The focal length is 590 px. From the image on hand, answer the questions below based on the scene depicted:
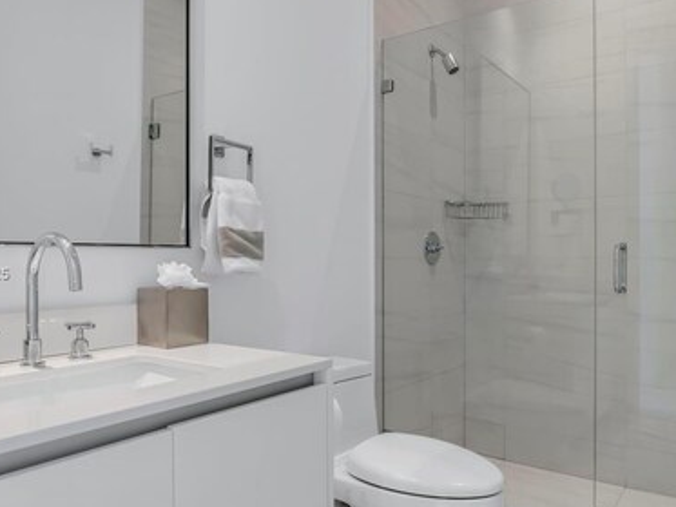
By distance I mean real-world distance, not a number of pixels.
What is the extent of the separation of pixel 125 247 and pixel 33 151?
0.29m

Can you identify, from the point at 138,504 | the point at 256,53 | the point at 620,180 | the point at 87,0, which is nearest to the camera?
the point at 138,504

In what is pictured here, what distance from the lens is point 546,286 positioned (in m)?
2.30

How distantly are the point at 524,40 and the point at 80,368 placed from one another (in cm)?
205

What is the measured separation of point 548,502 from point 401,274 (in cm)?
101

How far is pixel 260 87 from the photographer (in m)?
1.82

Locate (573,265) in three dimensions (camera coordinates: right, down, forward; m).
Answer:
(0.91, 0.05, 2.24)

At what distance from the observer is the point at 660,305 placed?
2101 mm

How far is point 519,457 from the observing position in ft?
7.63

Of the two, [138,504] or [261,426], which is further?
[261,426]

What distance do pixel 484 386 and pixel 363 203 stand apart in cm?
92

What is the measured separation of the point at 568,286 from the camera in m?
2.25

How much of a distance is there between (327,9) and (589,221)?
1.24m

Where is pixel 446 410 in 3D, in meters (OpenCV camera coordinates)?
(0.46, 0.66, 2.43)

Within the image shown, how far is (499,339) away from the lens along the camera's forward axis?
2.41 metres

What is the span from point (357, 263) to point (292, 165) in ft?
1.67

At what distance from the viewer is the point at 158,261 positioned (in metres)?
1.51

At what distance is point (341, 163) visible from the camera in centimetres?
220

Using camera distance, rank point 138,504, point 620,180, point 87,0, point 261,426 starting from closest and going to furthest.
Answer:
point 138,504
point 261,426
point 87,0
point 620,180

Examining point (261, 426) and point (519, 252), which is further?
point (519, 252)

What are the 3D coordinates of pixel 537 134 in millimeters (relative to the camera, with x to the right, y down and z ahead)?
(793, -468, 2328)

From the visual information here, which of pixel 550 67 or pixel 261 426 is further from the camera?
pixel 550 67

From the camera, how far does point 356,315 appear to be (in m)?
2.26
